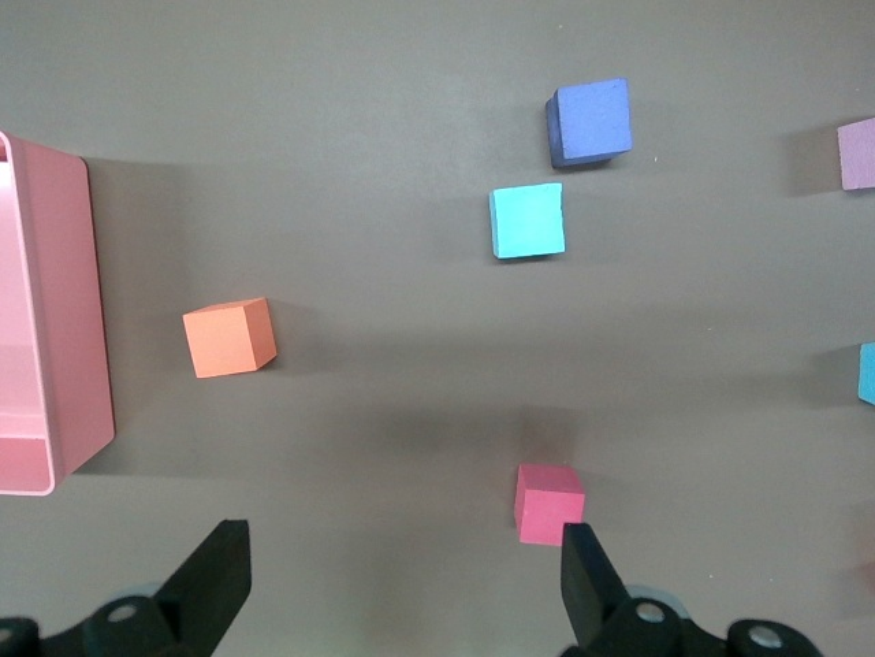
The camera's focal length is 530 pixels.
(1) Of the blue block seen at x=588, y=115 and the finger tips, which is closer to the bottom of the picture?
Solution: The finger tips are closer to the bottom edge than the blue block seen at x=588, y=115.
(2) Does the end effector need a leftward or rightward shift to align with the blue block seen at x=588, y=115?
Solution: I'd say right.
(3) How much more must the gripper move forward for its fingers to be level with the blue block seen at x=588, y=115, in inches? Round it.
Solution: 12in or so.
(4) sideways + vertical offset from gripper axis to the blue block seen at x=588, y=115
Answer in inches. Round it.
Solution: It's 5in to the right and 9in up.
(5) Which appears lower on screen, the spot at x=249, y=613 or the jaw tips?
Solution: The spot at x=249, y=613 is lower in the photo.
